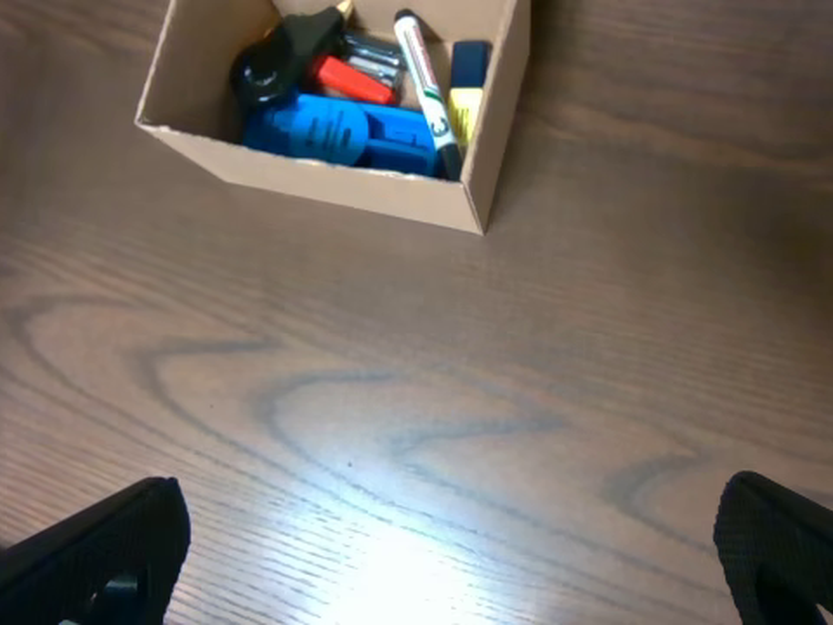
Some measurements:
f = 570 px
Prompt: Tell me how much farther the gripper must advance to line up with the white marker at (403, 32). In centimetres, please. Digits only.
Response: 33.2

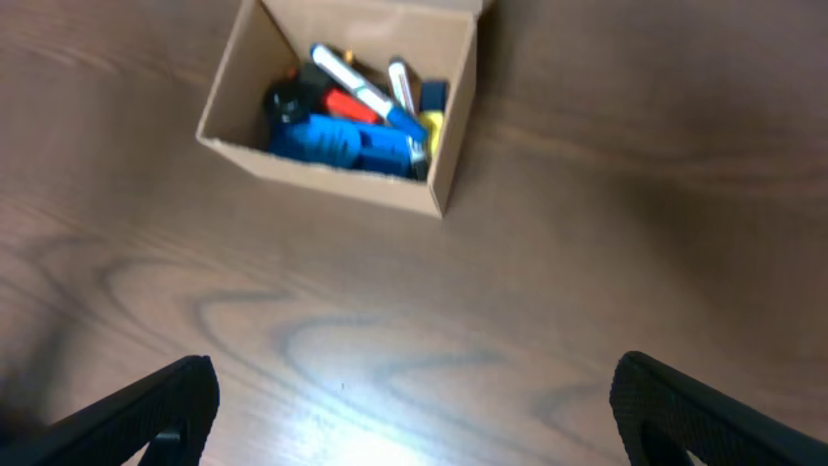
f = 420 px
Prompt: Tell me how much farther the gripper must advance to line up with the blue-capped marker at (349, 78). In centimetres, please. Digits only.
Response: 32.5

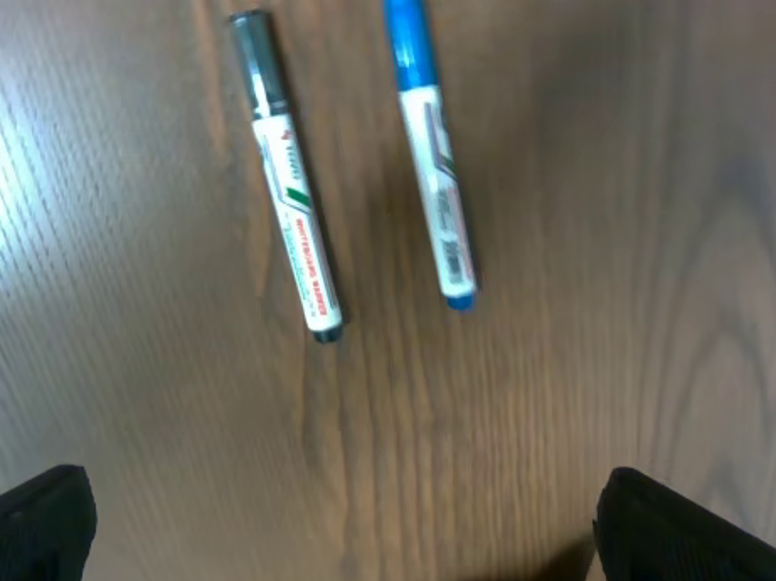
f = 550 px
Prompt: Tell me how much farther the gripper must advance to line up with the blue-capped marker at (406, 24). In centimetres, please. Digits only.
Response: 17.1

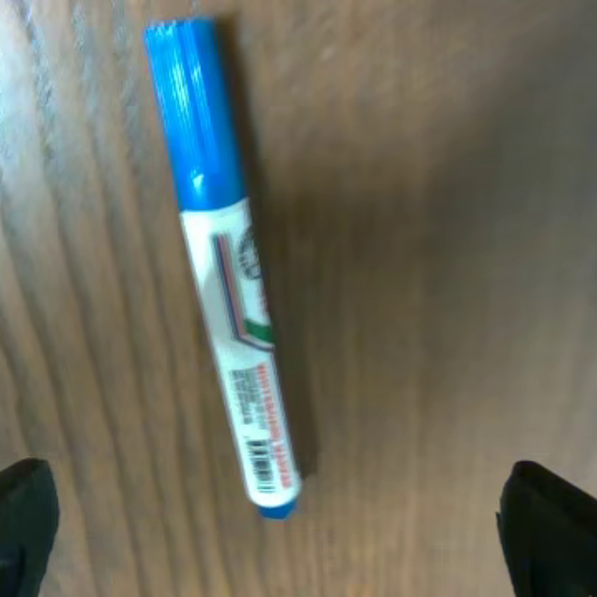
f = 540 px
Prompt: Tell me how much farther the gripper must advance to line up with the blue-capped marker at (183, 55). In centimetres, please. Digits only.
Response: 4.9

